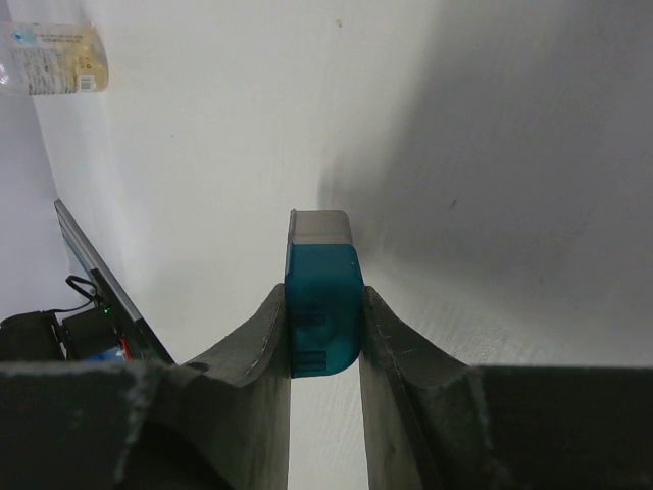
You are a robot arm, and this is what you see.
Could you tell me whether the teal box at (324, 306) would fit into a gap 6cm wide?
Yes
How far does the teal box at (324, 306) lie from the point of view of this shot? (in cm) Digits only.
12
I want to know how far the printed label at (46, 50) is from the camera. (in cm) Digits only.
29
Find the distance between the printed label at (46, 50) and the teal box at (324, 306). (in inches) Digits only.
13
